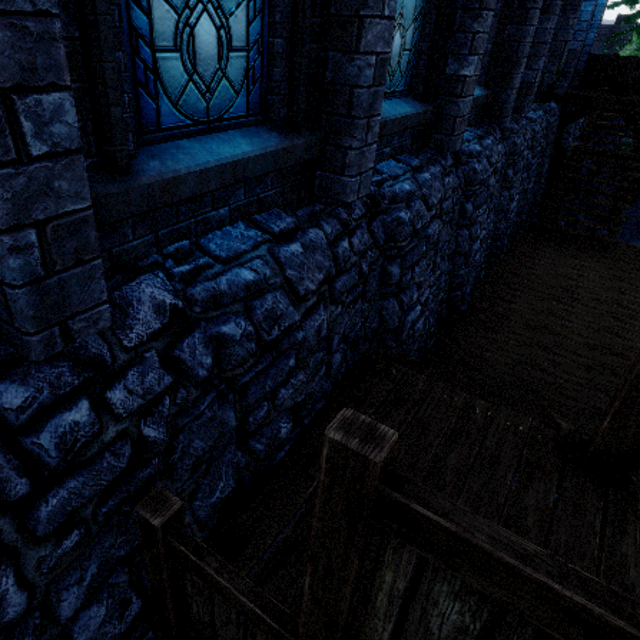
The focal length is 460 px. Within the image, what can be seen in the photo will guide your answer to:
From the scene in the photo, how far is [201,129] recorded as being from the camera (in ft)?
9.84

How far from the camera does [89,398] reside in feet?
7.43

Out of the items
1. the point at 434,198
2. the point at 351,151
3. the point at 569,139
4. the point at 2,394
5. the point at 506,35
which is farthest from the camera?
the point at 569,139

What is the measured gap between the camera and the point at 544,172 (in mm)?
13713

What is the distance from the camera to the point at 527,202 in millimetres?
12622

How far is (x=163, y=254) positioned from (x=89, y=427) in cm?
127

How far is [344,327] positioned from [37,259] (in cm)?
309

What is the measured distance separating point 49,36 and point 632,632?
2.39 meters

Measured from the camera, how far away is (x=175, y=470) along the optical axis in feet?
9.21

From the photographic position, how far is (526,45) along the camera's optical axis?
799 centimetres

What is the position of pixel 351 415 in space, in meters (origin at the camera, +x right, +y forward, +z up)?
(0.08, 1.28, -0.26)

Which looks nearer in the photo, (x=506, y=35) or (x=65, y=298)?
(x=65, y=298)

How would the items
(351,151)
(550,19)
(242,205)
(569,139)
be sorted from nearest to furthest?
(242,205) → (351,151) → (550,19) → (569,139)

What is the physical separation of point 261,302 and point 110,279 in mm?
1036

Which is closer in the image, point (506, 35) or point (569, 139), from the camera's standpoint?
point (506, 35)

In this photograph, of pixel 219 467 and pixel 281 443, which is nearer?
pixel 219 467

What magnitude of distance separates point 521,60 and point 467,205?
2.92 metres

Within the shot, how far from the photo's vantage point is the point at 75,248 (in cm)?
196

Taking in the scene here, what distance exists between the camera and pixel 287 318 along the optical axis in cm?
351

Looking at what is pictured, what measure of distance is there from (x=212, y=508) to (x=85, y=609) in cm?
100

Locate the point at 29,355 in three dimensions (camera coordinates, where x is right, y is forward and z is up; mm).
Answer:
(-1325, 1988, -161)

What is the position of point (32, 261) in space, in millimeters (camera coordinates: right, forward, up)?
(-1199, 1804, 246)

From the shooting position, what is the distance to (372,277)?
5.01 meters
